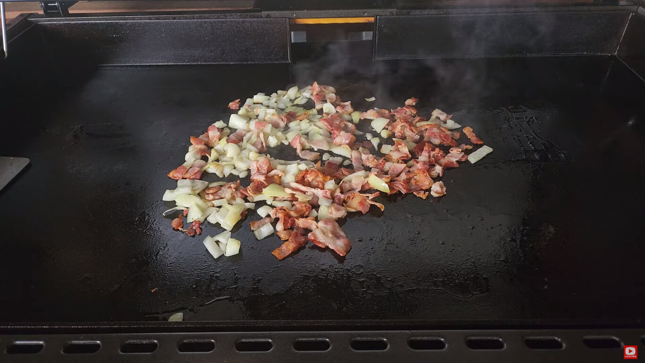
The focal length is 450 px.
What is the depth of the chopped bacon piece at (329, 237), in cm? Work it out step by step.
Edges: (316, 224), (349, 251)
Physical span ≈ 3.6 cm
Span in the image = √((349 - 316)² + (251 - 224)²) = 43 px
Depth = focal length × physical span / span in the image = 450 × 3.6 / 43 = 37.7 cm
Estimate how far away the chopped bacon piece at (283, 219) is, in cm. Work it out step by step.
Edges: (279, 207), (286, 230)
Physical span ≈ 2.1 cm
Span in the image = √((286 - 279)² + (230 - 207)²) = 24 px
Depth = focal length × physical span / span in the image = 450 × 2.1 / 24 = 39.4 cm
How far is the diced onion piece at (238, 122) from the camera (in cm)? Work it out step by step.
Edges: (229, 120), (248, 123)
Physical span ≈ 2.3 cm
Span in the image = √((248 - 229)² + (123 - 120)²) = 19 px
Depth = focal length × physical span / span in the image = 450 × 2.3 / 19 = 54.5 cm
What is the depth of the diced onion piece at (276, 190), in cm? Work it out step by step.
Edges: (262, 191), (291, 195)
Physical span ≈ 2.8 cm
Span in the image = √((291 - 262)² + (195 - 191)²) = 29 px
Depth = focal length × physical span / span in the image = 450 × 2.8 / 29 = 43.4 cm
